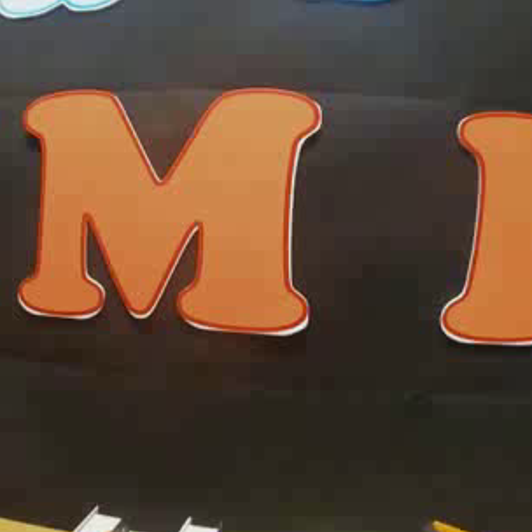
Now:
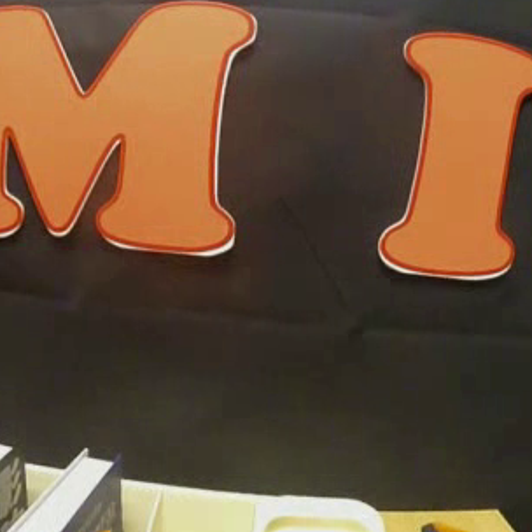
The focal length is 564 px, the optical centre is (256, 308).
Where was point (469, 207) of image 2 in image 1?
[523, 277]
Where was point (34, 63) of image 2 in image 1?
[109, 150]
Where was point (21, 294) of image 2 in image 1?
[103, 370]
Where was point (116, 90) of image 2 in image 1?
[191, 177]
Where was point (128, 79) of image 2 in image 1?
[203, 167]
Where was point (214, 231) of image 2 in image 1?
[289, 312]
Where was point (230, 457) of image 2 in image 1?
[306, 515]
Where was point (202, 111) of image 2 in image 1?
[274, 198]
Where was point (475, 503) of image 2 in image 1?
out of view
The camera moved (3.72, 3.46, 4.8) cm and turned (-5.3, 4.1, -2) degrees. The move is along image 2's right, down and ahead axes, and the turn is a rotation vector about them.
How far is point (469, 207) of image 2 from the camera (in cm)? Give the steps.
Same point in image 1: (523, 277)
Lens distortion: too large to triangulate
Depth ~ 55.3 cm
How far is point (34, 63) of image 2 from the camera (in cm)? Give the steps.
Same point in image 1: (109, 150)
Lens distortion: too large to triangulate
Depth ~ 53.5 cm
